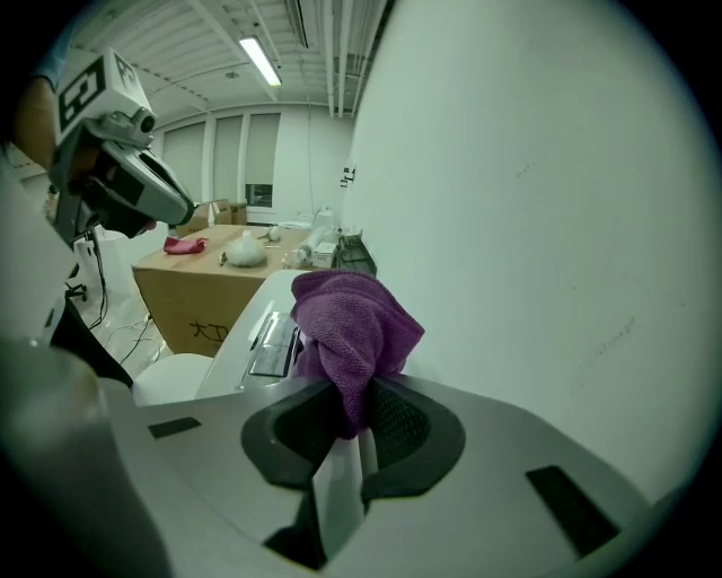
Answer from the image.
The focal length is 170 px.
Relative to the camera, the surface at (230, 321) sits at a depth of 446 mm.
The crumpled purple cloth located at (351, 322) appears at a camera distance of 101 mm.
Of the surface at (340, 133) and the surface at (510, 304), the one sitting further away is the surface at (340, 133).
